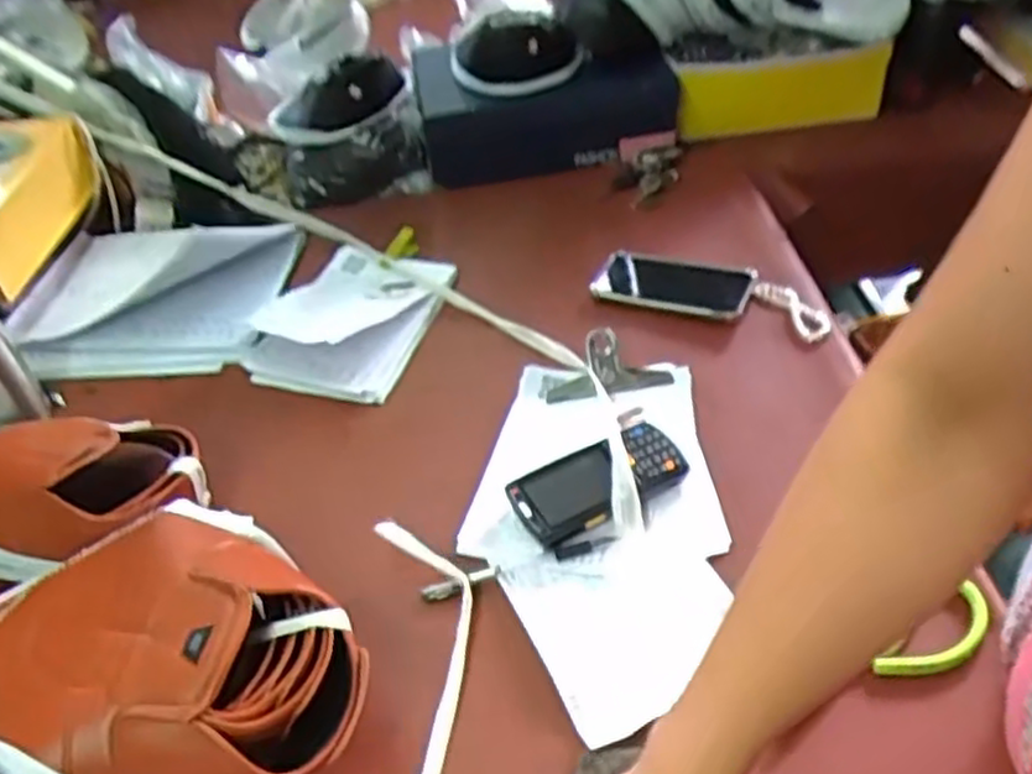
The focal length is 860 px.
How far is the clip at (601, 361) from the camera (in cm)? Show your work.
Endpoints: (543, 397), (673, 376)
True span ≈ 12.4 cm
Span in the image = sqrt((673 - 543)^2 + (397 - 376)^2) = 132 px
Distance from the camera = focal length * true span / span in the image = 860 * 12.4 / 132 = 80.8 cm
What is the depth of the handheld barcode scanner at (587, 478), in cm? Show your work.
Endpoints: (521, 523), (675, 444)
True span ≈ 14.4 cm
Span in the image = sqrt((675 - 521)^2 + (523 - 444)^2) = 173 px
Distance from the camera = focal length * true span / span in the image = 860 * 14.4 / 173 = 71.6 cm
